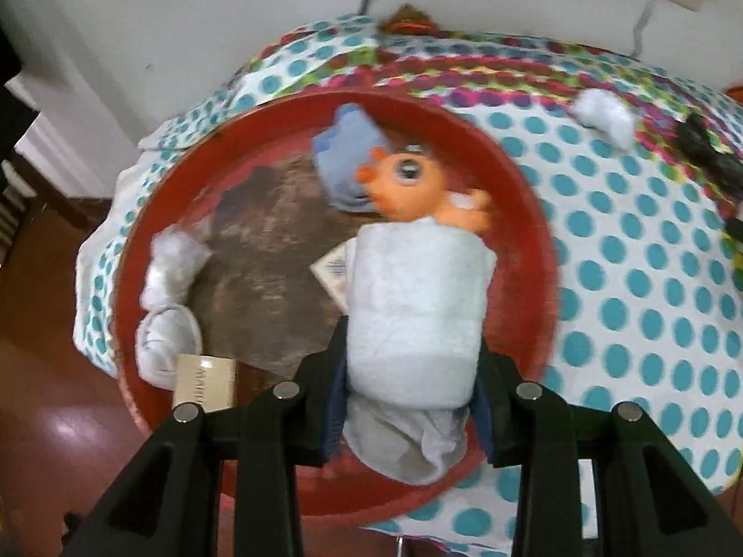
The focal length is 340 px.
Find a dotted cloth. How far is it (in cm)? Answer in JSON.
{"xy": [664, 322], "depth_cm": 19.9}
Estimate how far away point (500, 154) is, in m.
0.232
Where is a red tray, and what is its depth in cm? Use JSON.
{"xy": [343, 493], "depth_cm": 15.7}
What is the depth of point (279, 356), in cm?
20.7
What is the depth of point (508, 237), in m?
0.238
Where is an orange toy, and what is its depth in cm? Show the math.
Pixel: (404, 184)
Edge pixels: (373, 162), (478, 233)
Span in the image = √((478 - 373)² + (233 - 162)²) = 127 px
True span ≈ 7.6 cm
Depth = focal length · true span / span in the image = 340 · 7.6 / 127 = 20.3 cm
